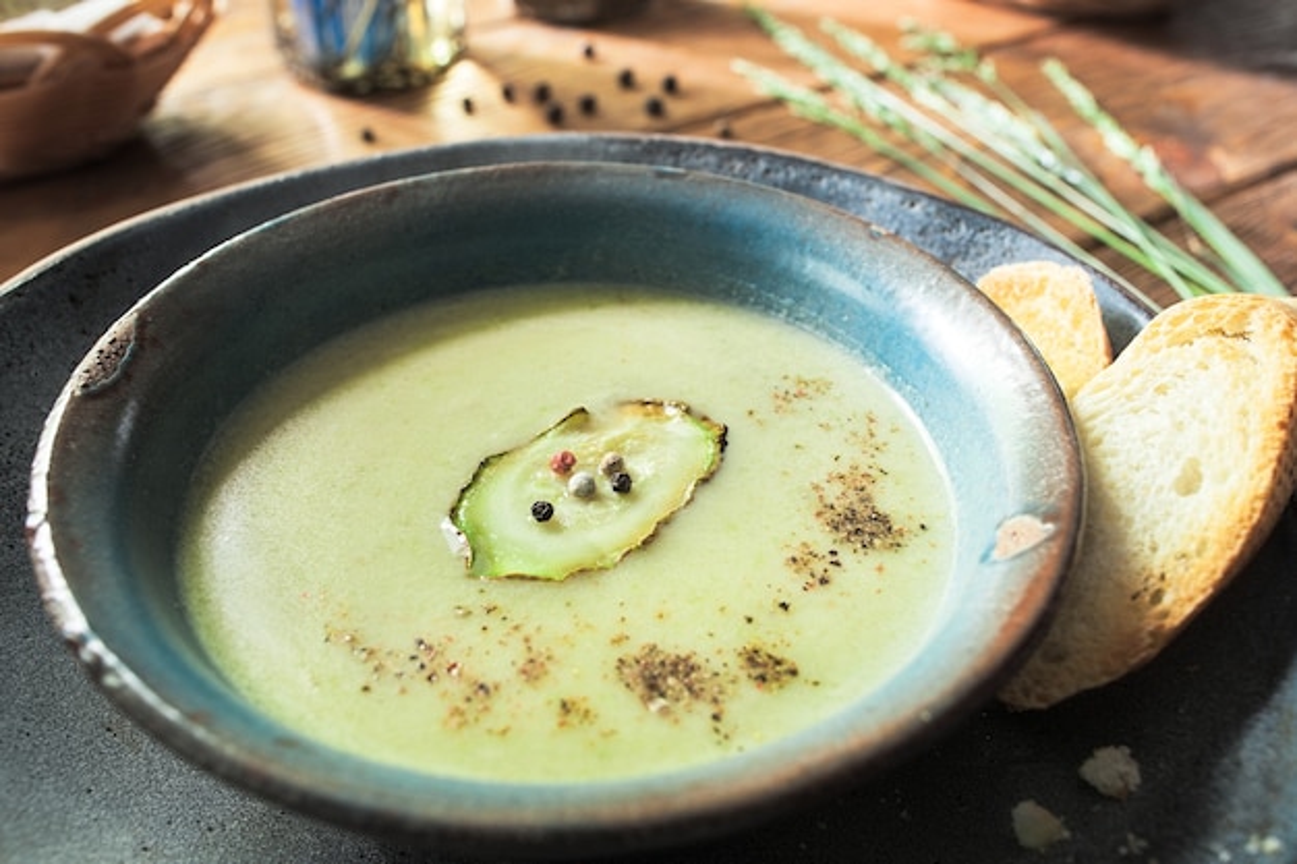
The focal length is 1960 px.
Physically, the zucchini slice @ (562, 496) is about 60 mm in length.
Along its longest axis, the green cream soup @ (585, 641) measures 154 mm.
